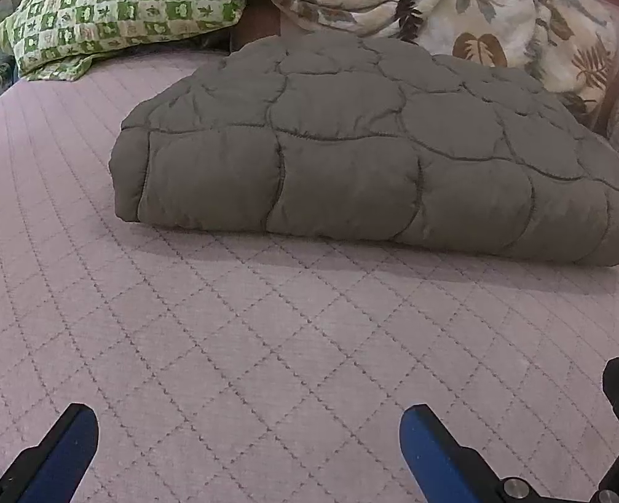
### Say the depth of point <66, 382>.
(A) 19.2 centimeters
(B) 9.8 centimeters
(A)

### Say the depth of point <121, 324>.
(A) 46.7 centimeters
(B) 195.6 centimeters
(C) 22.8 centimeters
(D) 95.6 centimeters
(C)

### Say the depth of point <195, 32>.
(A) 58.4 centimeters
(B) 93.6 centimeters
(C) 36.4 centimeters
(A)

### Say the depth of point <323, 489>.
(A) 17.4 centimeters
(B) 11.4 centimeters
(A)

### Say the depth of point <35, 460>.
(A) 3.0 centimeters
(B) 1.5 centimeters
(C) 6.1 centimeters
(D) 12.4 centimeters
(C)

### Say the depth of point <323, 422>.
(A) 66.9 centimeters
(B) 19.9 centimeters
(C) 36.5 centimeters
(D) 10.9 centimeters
(B)

